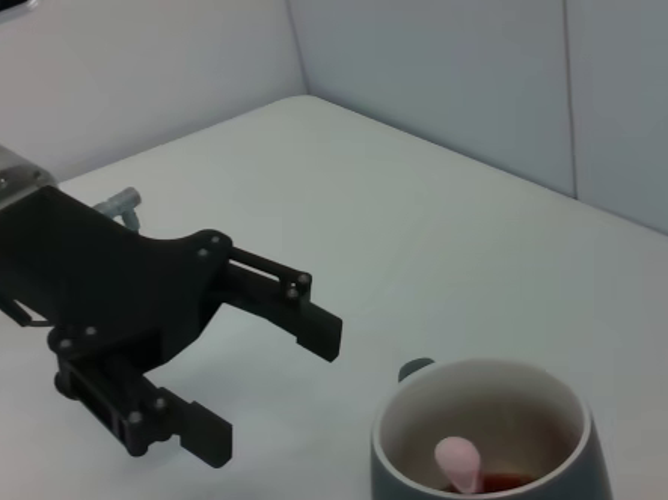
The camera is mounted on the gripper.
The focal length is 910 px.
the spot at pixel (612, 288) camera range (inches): 21.5
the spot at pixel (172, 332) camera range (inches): 14.1
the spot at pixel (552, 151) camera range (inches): 25.5
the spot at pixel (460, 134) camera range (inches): 29.1
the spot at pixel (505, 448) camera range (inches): 14.7
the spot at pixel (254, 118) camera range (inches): 36.0
